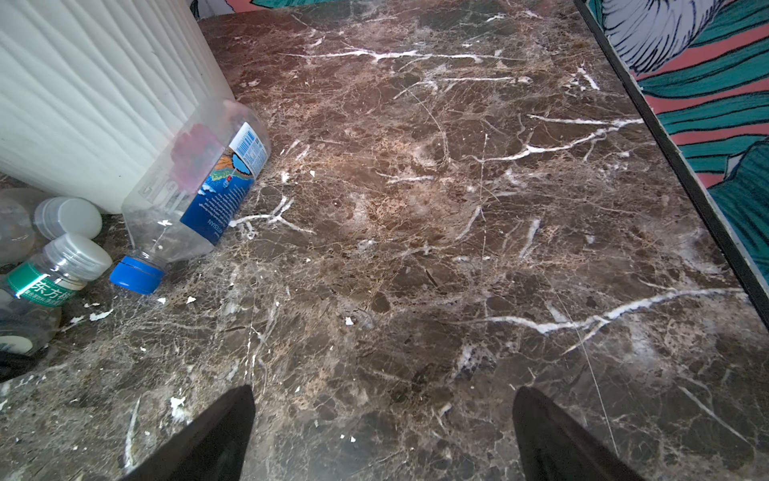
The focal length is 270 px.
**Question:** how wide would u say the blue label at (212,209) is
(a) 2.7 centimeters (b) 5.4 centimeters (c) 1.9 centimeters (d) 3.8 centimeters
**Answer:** (d) 3.8 centimeters

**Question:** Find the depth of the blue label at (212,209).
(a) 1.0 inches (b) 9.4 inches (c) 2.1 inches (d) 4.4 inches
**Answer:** (b) 9.4 inches

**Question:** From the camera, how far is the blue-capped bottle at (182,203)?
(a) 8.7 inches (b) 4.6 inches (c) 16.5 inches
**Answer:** (a) 8.7 inches

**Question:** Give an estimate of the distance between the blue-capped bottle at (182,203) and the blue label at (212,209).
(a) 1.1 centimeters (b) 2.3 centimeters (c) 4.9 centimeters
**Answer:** (b) 2.3 centimeters

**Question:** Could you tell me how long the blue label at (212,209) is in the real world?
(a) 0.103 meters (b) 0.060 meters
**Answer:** (a) 0.103 meters

